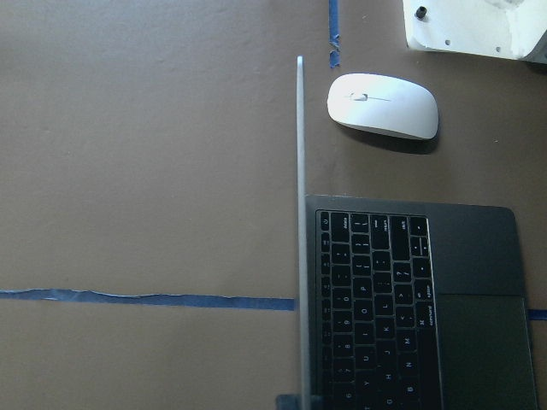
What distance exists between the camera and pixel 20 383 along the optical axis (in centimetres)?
29.8

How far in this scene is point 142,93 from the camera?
37.1 cm

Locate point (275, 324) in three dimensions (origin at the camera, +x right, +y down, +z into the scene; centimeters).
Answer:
(0.1, 9.9, 33.5)

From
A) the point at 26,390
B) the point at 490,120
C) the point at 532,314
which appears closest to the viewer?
the point at 26,390

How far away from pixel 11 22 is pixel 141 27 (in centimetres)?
11.8

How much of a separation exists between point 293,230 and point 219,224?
0.218 feet

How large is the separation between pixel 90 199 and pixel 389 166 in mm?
275

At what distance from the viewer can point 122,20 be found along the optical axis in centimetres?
38.7

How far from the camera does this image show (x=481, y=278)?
0.351m

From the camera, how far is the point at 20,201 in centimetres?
33.1

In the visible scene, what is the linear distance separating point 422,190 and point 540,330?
163mm

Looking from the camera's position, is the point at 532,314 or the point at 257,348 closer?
the point at 257,348

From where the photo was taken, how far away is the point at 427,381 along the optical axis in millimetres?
315

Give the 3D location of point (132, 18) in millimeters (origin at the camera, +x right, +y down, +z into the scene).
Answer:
(-139, -185, 389)

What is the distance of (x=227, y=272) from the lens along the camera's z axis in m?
0.340

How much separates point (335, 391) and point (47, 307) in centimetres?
23.5

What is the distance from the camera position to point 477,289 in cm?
34.6

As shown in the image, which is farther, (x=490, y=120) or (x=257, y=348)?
(x=490, y=120)

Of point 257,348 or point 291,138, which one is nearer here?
point 257,348

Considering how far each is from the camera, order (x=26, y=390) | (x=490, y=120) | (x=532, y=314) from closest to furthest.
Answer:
(x=26, y=390)
(x=532, y=314)
(x=490, y=120)

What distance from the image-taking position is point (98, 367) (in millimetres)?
309

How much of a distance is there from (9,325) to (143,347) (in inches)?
4.07

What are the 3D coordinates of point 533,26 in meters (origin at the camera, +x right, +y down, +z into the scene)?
(0.273, -0.190, 0.414)
